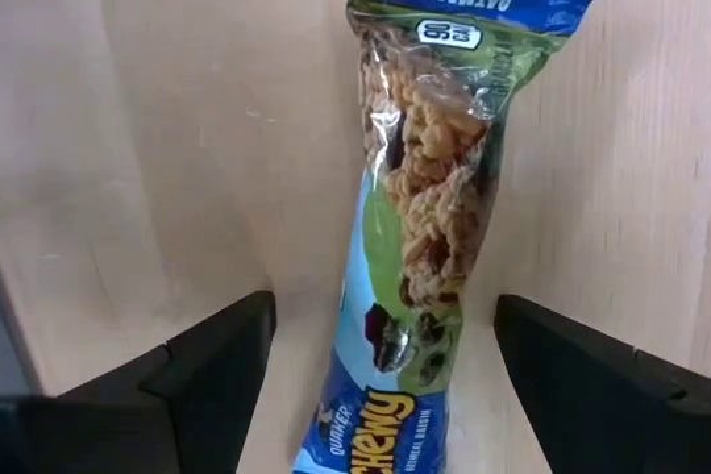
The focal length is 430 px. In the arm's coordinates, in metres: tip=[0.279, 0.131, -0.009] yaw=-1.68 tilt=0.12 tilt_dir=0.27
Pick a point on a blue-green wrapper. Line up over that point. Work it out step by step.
Blue-green wrapper: pixel (424, 250)
Spot straight below the gripper: (394, 314)
Offset right in the image ≈ 0.005 m
Offset up in the image ≈ 0.022 m
Image right, in the arm's axes = (cos(yaw), sin(yaw)) = (cos(-1.68), sin(-1.68)) = (-0.109, -0.994)
Image up, in the arm's axes = (-sin(yaw), cos(yaw)) = (0.994, -0.109)
Move = offset right * image right + offset up * image up = 0.005 * (-0.109, -0.994) + 0.022 * (0.994, -0.109) = (0.021, -0.007) m
Goal = tip + move = (0.279, 0.131) + (0.021, -0.007) = (0.300, 0.124) m
Distance to move = sqrt(0.021^2 + (-0.007)^2) = 0.022 m
Lined up already (within 0.02 m)? 0.022 >= 0.02, so no
